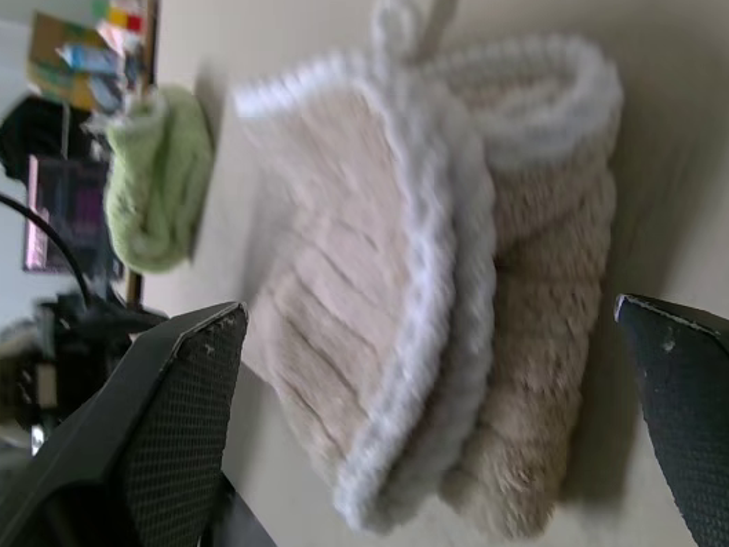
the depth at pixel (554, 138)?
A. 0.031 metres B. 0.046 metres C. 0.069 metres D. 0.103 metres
D. 0.103 metres
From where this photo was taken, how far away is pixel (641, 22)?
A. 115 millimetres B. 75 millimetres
A. 115 millimetres
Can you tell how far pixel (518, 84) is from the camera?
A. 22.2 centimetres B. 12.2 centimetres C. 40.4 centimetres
B. 12.2 centimetres
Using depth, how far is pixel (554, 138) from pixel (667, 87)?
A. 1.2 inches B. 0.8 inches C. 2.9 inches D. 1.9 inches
A. 1.2 inches
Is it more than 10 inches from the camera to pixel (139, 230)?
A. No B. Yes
B. Yes
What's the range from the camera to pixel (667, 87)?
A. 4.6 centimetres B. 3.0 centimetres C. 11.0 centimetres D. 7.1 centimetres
C. 11.0 centimetres
